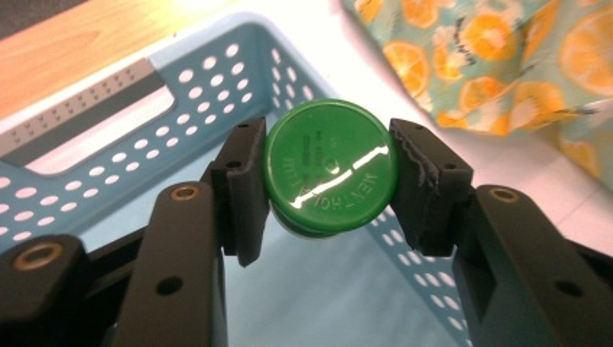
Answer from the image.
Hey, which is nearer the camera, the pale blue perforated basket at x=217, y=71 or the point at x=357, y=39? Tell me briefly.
The pale blue perforated basket at x=217, y=71, it seems.
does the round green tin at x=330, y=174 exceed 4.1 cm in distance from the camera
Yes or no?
yes
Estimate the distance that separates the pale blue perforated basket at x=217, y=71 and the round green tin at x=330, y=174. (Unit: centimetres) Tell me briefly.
They're about 12.3 cm apart.
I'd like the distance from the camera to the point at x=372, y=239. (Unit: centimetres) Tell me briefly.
21.3 cm, roughly.
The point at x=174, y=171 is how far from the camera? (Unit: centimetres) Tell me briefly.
The depth is 22.5 cm.
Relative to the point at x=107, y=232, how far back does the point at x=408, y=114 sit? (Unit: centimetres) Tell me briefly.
Roughly 3.6 cm farther from the camera.
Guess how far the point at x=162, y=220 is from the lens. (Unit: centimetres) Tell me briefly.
Around 6.9 cm.
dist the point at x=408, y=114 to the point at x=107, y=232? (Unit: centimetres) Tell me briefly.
Looks like 23.5 cm.
